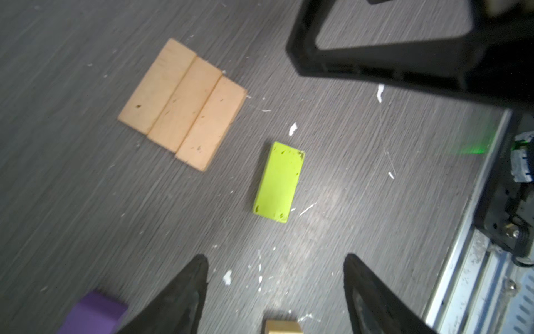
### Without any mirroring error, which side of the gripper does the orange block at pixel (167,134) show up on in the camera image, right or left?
left

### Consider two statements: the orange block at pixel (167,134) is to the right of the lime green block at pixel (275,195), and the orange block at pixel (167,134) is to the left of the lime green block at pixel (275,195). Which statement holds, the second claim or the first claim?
the second claim

